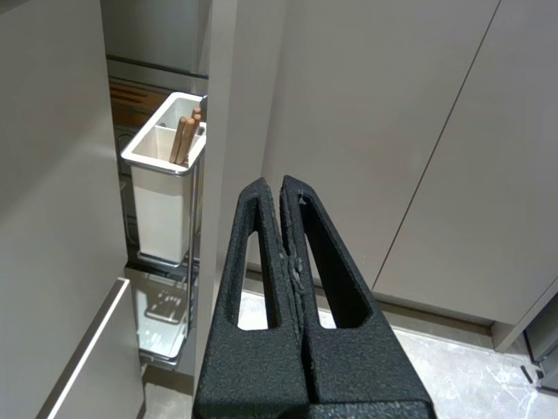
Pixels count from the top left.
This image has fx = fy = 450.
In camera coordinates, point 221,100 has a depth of 36.3 centimeters.
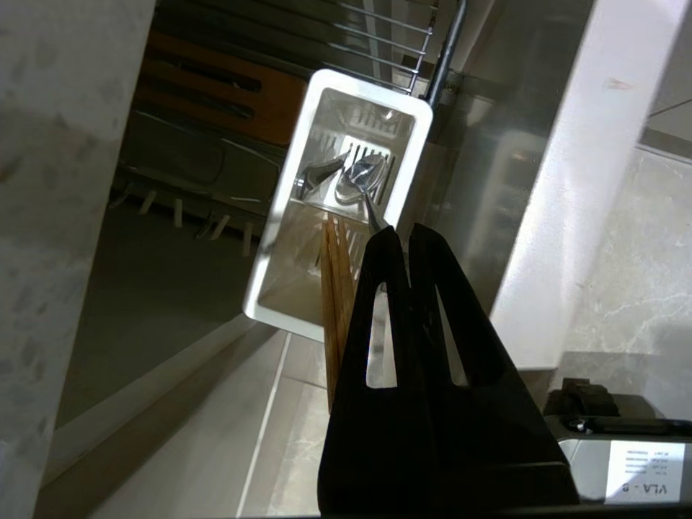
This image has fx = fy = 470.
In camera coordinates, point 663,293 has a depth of 81.3 centimeters.
